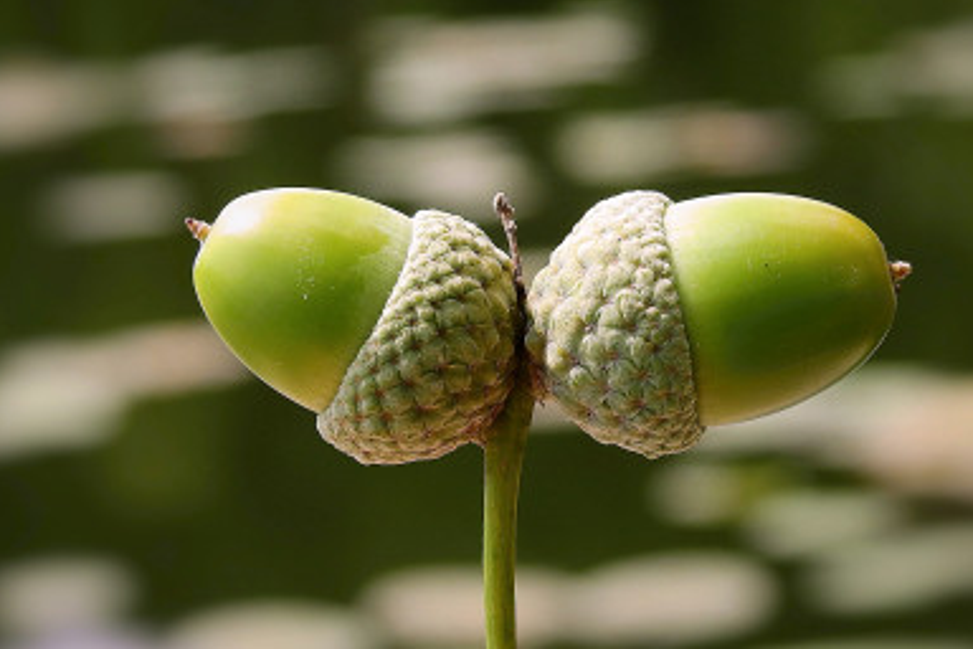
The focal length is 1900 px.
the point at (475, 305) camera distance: 13.8 cm
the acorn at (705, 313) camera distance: 13.6 cm
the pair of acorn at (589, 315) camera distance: 13.6 cm
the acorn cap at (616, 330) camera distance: 13.5 cm
